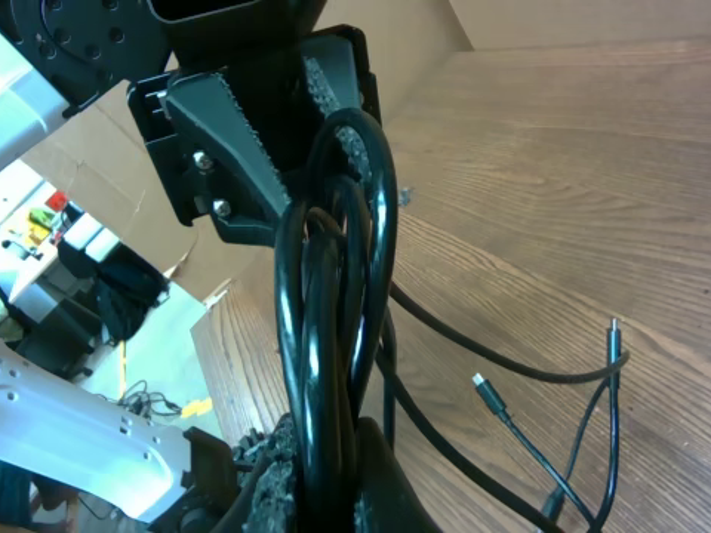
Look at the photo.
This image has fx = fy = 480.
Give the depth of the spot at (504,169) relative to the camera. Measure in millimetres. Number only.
675
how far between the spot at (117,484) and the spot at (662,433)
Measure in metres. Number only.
0.421
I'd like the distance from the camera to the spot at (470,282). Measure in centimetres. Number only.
57.9
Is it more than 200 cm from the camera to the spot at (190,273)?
no
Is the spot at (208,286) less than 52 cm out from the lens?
no
